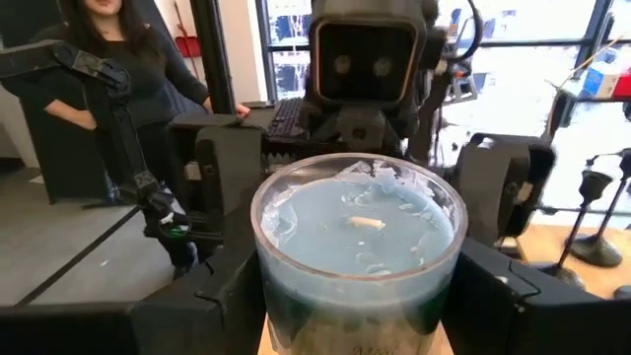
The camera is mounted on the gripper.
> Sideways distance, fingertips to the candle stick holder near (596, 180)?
Around 30.6 cm right.
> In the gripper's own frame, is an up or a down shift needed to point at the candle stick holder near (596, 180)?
It's down.
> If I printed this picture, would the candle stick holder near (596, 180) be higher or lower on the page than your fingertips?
The candle stick holder near (596, 180) is higher in the picture.
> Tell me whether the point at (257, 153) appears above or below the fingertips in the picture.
The point at (257, 153) appears above the fingertips in the picture.
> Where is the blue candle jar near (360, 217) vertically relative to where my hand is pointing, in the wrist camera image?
Jog 1.8 cm up.
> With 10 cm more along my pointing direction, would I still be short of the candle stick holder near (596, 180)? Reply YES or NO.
YES
